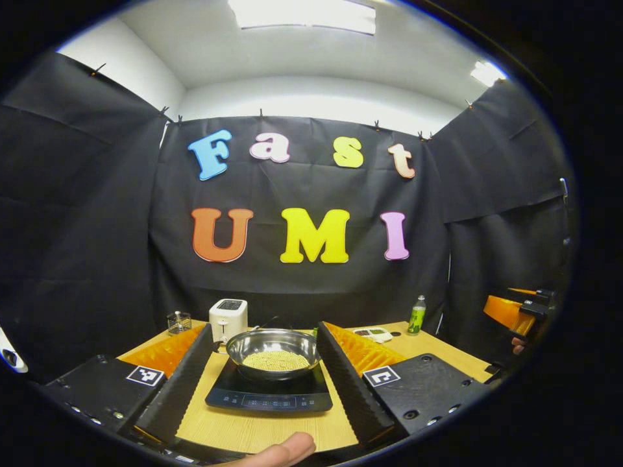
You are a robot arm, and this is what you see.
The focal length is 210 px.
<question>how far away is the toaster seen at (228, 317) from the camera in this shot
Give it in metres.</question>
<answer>around 0.59 m</answer>
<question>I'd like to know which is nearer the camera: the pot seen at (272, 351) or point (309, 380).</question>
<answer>point (309, 380)</answer>
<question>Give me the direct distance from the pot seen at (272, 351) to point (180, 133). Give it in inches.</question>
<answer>around 55 in</answer>
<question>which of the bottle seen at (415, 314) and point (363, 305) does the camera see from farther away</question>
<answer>point (363, 305)</answer>
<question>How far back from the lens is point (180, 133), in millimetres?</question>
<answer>around 964 mm</answer>
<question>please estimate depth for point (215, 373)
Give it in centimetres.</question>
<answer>around 39 cm</answer>
